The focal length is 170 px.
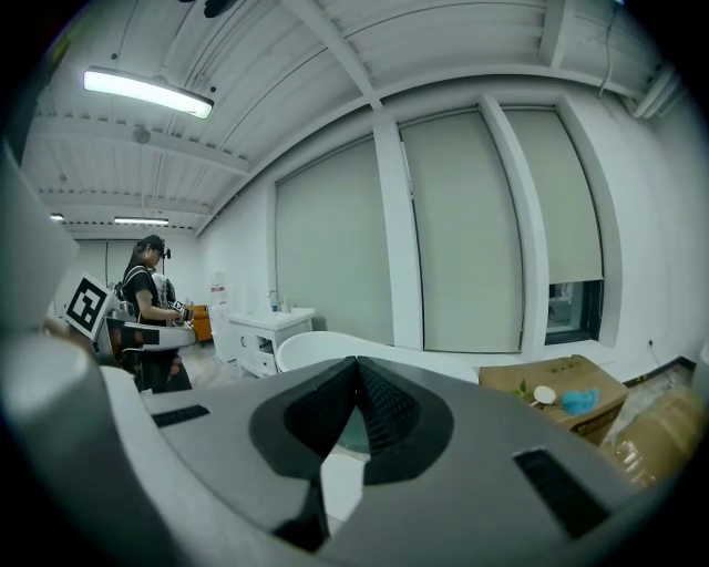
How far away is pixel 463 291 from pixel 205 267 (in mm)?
4427

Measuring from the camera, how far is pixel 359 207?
1.534 metres

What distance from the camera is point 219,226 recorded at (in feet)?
8.391

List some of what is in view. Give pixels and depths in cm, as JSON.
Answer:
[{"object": "bathtub", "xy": [367, 351], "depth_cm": 130.0}]

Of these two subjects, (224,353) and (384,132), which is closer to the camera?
(384,132)

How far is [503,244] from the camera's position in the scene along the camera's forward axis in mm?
1029

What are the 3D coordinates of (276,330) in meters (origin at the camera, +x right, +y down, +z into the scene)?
(-0.652, 0.437, 1.242)

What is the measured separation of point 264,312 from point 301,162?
1.828 metres

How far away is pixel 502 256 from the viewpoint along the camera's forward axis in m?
1.039

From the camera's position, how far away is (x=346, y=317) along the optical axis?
5.352ft

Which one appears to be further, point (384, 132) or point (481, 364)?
point (384, 132)

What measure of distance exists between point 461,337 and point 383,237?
3.512ft

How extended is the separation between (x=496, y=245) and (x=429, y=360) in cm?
101.0

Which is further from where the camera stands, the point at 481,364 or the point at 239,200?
the point at 239,200

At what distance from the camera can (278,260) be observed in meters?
2.007

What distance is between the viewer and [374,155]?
1.447m

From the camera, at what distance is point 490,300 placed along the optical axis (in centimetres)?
109.4

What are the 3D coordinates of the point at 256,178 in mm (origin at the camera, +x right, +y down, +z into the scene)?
(-1482, -1439, 2045)
